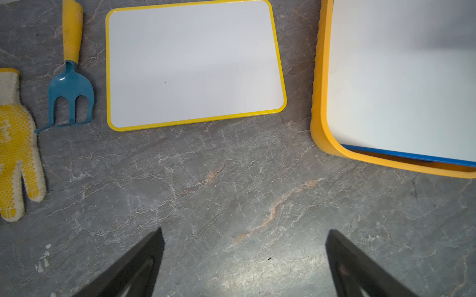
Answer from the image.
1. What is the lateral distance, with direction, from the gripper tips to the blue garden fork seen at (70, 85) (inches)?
left 10.9
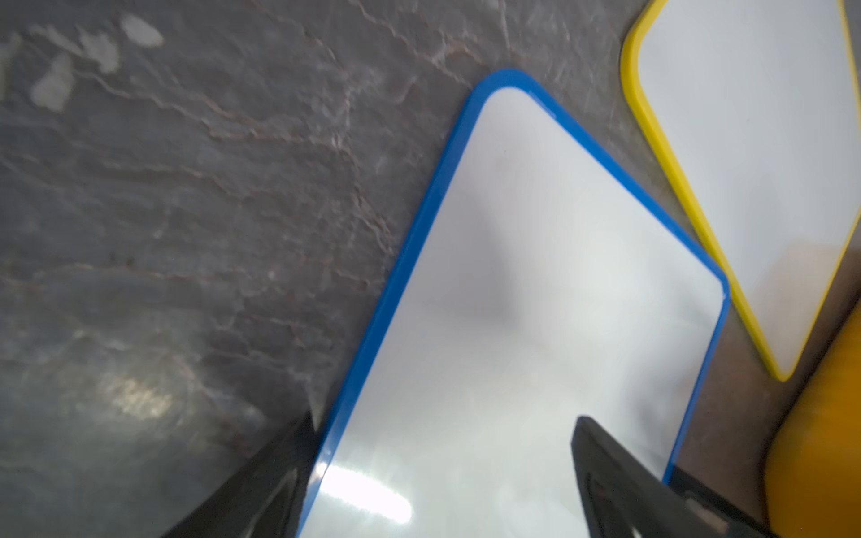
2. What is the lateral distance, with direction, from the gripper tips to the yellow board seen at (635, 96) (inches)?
right 3.6
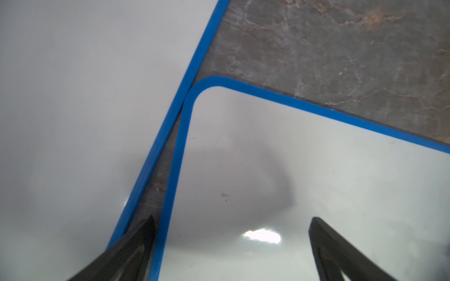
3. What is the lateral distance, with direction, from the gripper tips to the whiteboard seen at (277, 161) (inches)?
right 1.4
